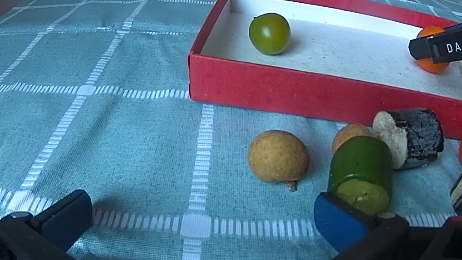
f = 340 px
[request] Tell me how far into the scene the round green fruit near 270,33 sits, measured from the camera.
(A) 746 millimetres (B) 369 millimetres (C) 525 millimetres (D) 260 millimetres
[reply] (D)
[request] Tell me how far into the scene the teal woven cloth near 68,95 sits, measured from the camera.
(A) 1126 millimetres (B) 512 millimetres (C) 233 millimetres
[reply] (C)
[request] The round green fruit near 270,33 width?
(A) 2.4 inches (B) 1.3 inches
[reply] (B)
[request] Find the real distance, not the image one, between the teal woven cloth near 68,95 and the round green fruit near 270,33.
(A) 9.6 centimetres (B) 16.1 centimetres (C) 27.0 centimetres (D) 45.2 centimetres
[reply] (B)
